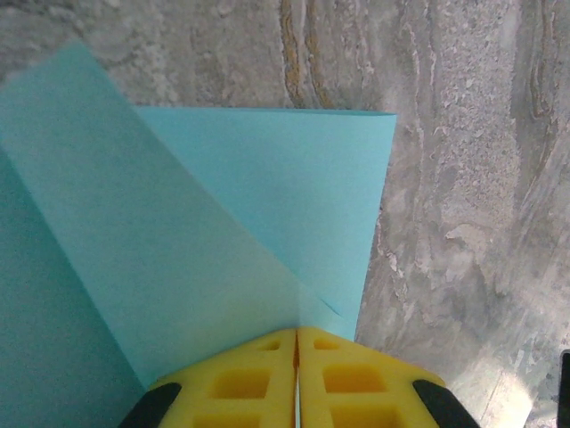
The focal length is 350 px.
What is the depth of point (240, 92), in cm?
6.2
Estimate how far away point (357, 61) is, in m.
0.078
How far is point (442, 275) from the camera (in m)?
0.144
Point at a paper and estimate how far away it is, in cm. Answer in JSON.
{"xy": [197, 262], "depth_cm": 6.5}
